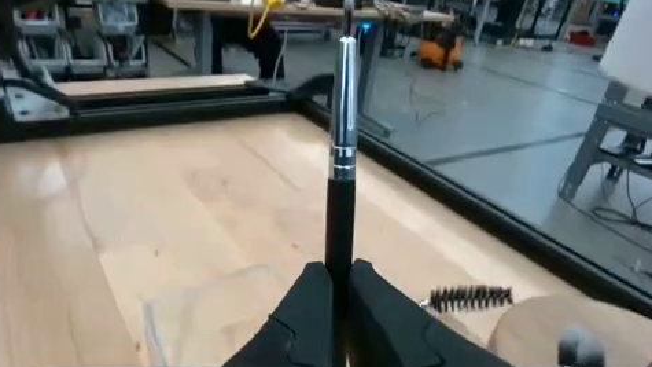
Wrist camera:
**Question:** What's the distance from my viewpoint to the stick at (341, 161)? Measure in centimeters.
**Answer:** 9.5

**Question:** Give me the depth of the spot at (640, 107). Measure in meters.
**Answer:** 2.410

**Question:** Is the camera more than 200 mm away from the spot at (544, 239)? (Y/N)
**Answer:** Y

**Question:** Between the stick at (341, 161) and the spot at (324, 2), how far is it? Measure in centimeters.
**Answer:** 246.1

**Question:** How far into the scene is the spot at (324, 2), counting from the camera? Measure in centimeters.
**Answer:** 236.9

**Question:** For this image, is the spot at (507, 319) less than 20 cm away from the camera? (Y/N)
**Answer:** N

